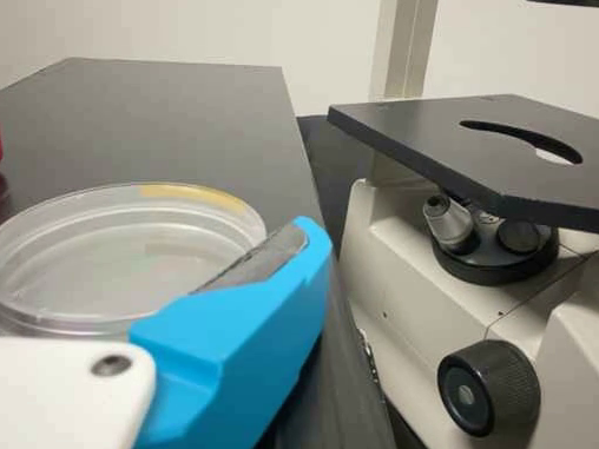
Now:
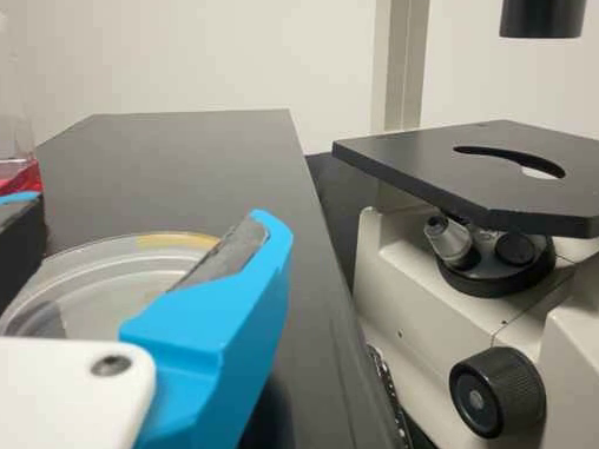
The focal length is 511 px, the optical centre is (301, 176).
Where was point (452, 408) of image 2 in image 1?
[438, 400]
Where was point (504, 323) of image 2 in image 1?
[500, 314]
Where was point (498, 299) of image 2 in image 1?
[495, 288]
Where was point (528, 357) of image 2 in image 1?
[525, 354]
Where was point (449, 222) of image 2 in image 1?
[451, 202]
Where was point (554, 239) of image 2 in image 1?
[561, 229]
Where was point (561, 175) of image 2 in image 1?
[578, 160]
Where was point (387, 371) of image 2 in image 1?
[370, 355]
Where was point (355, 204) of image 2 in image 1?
[345, 172]
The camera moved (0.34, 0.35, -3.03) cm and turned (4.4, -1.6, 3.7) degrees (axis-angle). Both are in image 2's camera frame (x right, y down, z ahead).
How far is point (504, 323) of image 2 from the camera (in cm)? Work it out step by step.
Match in image 1: (500, 314)
Lens distortion: small
With the camera's turn undone = (500, 314) rotated by (-4.4, 1.6, -3.7) degrees = (532, 345)
Parallax in x = 532 − 504 = 28 px
Pixels from centre = 532 − 301 = 231 px
Depth = (focal length × move right − pixels from centre × move ahead) ÷ parallax = (511 × 0.34 − 231 × (-3.03)) ÷ 28 = (173.74 − (-699.93)) ÷ 28 = 873.67 ÷ 28 = 31.2 cm
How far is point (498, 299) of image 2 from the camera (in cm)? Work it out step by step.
Match in image 1: (495, 288)
Lens distortion: small
With the camera's turn undone = (495, 288) rotated by (-4.4, 1.6, -3.7) degrees = (524, 318)
Parallax in x = 524 − 498 = 26 px
Pixels from centre = 524 − 301 = 223 px
Depth = (focal length × move right − pixels from centre × move ahead) ÷ parallax = (511 × 0.34 − 223 × (-3.03)) ÷ 26 = (173.74 − (-675.69)) ÷ 26 = 849.43 ÷ 26 = 32.7 cm
